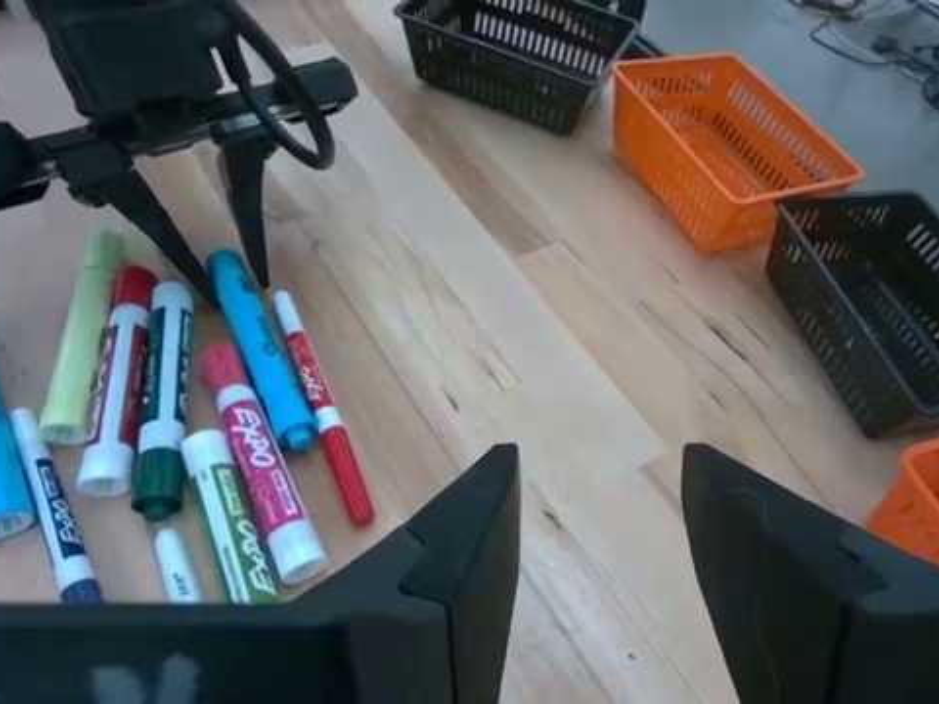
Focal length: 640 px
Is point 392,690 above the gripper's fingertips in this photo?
No.

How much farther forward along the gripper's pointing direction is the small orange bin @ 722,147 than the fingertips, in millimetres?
422 mm ahead.

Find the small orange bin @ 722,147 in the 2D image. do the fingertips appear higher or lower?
In the 2D image, the fingertips appear lower than the small orange bin @ 722,147.

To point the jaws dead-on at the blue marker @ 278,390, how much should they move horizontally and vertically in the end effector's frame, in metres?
Move the gripper 0.129 m to the left and 0.060 m down.

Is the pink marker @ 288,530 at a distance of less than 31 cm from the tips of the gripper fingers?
yes

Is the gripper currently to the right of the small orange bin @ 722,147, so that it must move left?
no

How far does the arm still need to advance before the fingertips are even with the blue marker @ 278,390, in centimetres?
Around 16.7 cm forward.

